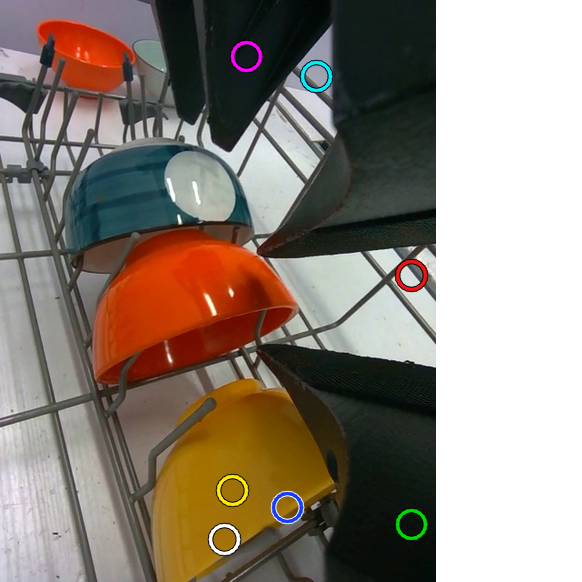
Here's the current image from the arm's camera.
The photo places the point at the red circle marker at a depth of 46.4 cm.
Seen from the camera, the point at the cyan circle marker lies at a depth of 73.0 cm.
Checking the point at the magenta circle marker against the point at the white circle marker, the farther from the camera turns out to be the point at the magenta circle marker.
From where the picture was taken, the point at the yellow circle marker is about 12.5 cm away.
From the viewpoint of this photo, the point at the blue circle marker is 11.5 cm away.
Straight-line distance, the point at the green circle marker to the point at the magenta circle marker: 17.4 cm.
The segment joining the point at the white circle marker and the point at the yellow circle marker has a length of 1.5 cm.
